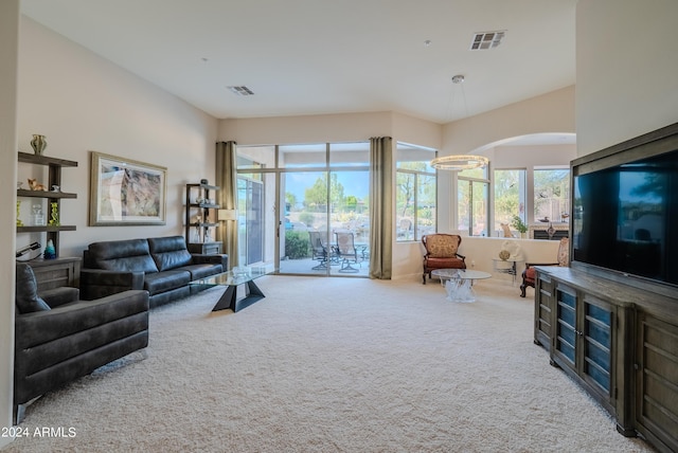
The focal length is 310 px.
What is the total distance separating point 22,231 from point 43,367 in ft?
7.08

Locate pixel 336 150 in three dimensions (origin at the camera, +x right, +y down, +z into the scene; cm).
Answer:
(-6, -173, 705)

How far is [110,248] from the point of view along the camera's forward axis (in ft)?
14.3

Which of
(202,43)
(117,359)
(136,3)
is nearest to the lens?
(117,359)

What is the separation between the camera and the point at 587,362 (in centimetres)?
225

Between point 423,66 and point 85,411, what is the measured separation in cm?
542

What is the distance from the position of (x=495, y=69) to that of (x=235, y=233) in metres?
5.92

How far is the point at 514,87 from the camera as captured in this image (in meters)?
5.30

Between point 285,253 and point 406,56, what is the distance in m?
4.81

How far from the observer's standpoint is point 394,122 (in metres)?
6.68

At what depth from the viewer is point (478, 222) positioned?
8.16m

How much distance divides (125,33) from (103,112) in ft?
4.11

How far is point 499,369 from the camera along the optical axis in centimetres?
264

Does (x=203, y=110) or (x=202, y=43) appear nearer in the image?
(x=202, y=43)

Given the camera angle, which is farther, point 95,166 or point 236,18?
point 95,166

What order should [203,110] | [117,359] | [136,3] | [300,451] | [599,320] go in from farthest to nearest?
[203,110]
[136,3]
[117,359]
[599,320]
[300,451]

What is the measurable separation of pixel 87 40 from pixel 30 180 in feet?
6.69

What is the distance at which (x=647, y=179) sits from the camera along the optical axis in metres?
2.17

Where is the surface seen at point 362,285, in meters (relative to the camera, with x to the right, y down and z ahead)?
(0.46, 1.15, 6.03)

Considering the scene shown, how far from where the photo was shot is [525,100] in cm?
579

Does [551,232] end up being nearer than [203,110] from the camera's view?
No

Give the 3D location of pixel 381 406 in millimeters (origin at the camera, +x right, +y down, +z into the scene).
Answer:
(293, 1232, 2109)

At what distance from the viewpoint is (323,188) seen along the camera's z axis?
710 cm
